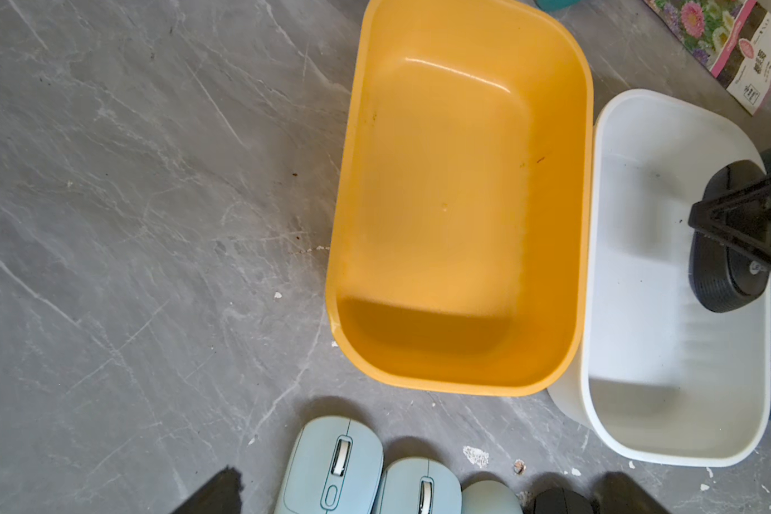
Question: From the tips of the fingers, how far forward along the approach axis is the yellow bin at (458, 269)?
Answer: Estimated 7.8 inches.

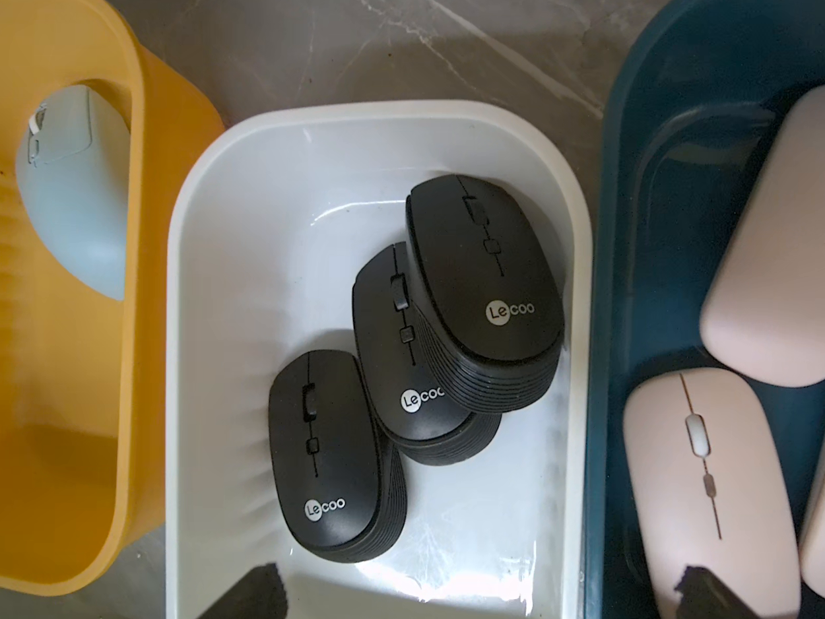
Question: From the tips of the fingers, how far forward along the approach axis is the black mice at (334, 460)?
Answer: Estimated 3.8 inches.

